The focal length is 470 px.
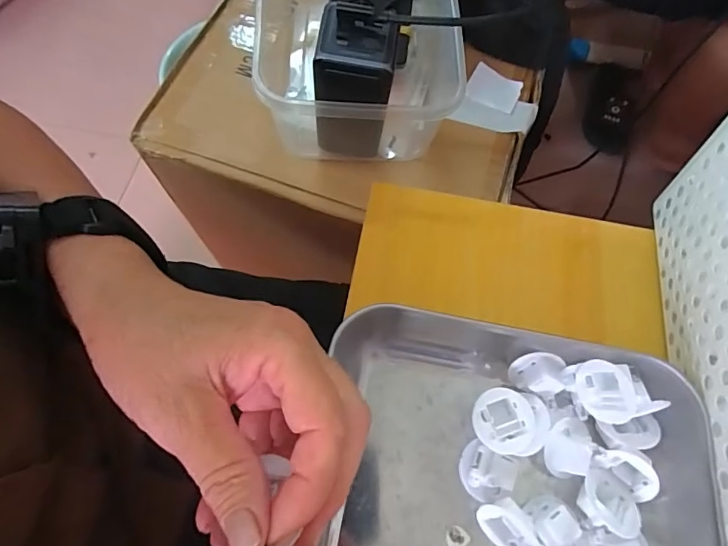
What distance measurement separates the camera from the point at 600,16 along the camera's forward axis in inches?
44.65

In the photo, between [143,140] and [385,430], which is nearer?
[385,430]

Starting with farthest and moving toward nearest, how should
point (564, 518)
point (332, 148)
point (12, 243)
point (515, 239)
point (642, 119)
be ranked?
1. point (642, 119)
2. point (332, 148)
3. point (515, 239)
4. point (564, 518)
5. point (12, 243)

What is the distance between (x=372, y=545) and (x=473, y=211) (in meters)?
0.214

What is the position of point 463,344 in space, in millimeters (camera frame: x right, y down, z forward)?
(57, 40, 273)

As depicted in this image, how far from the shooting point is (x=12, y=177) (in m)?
0.226

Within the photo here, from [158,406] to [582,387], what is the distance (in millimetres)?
215

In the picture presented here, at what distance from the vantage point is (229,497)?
0.168m

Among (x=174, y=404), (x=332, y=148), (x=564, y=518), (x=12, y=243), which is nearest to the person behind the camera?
(x=174, y=404)

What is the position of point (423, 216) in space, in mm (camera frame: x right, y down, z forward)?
(43, -42, 332)

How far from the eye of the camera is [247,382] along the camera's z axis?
0.180 m

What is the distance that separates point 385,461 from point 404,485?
0.053 ft

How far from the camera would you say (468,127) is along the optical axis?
0.438 metres

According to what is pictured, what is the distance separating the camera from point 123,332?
6.79 inches

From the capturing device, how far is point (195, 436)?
0.552 feet

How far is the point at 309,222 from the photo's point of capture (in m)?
0.439

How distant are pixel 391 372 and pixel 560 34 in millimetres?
368

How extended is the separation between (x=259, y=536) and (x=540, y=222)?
26.5 centimetres

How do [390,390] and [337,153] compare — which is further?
[337,153]

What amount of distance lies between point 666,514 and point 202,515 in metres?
0.246

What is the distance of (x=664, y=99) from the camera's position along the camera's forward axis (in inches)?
34.45

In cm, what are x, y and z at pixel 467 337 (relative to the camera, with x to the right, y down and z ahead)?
(5.9, 3.5, 26.9)

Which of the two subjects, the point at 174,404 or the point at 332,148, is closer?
the point at 174,404
